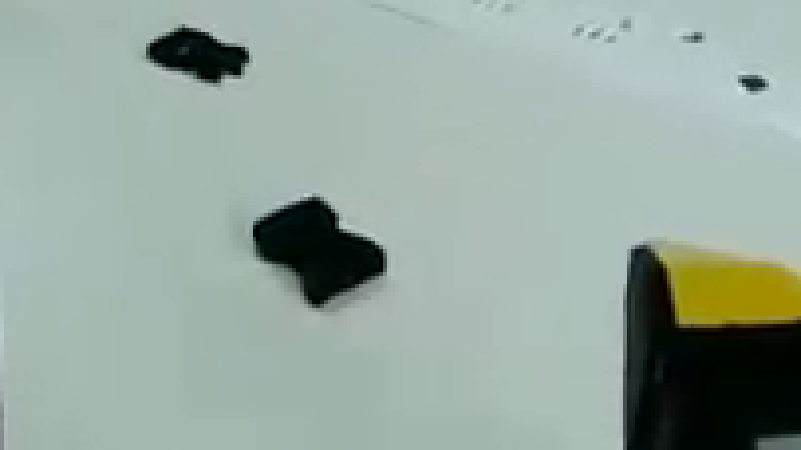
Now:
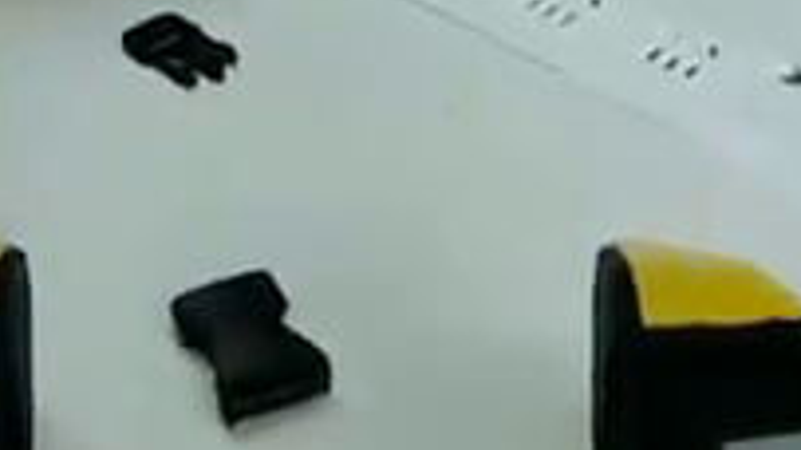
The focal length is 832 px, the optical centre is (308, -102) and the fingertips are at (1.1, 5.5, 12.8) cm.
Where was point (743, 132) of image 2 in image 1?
[647, 75]
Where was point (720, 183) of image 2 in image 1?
[625, 113]
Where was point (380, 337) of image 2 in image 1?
[367, 287]
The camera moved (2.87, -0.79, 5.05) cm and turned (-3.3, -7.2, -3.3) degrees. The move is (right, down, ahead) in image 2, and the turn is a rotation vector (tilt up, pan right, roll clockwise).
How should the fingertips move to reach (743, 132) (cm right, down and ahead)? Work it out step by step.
In image 1: (647, 75)
Lens distortion: too large to triangulate
Estimated depth ≈ 18.2 cm
Right of the camera ≈ 10.9 cm
Down from the camera ≈ 5.9 cm
From the fingertips = (right, down, depth) − fingertips = (10.9, 5.9, 18.2) − (1.1, 5.5, 12.8) = (9.8, 0.4, 5.4) cm
Between the fingers? no
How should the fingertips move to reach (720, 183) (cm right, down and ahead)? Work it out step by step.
In image 1: (625, 113)
Lens distortion: too large to triangulate
Estimated depth ≈ 16.6 cm
Right of the camera ≈ 9.4 cm
Down from the camera ≈ 6.5 cm
From the fingertips = (right, down, depth) − fingertips = (9.4, 6.5, 16.6) − (1.1, 5.5, 12.8) = (8.3, 1.0, 3.8) cm
Between the fingers? no
